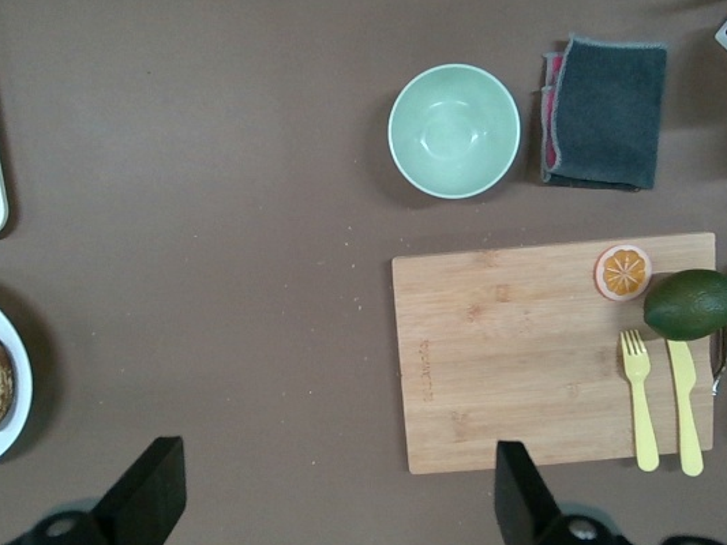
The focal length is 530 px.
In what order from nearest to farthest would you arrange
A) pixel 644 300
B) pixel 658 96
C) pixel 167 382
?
pixel 658 96, pixel 644 300, pixel 167 382

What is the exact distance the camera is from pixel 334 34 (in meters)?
0.51

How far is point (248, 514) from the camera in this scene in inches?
23.61

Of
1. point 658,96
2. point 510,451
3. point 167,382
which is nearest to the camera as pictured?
point 510,451

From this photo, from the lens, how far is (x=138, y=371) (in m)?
0.58

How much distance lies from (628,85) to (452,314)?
0.914ft

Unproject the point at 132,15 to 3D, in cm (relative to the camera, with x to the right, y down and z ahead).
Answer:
(-22.6, -25.2, 51.5)

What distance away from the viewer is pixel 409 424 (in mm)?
562

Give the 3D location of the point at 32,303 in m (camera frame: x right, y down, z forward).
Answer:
(-0.353, 0.033, 0.570)

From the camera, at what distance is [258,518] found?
1.968 feet

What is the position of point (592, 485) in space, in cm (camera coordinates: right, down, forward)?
(25.3, 23.5, 57.6)

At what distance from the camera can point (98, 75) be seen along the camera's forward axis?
1.725 ft

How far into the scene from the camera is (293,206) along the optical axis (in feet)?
1.77

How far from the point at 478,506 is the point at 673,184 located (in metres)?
0.40

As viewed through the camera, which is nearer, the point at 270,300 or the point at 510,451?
the point at 510,451

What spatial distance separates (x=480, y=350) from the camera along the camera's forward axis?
545 millimetres

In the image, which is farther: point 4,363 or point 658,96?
point 4,363

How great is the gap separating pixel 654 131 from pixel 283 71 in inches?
14.41

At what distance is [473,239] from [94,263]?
0.40 m

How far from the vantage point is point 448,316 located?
1.771 feet

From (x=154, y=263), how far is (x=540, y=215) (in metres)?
0.40

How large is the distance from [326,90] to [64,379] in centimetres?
41.9
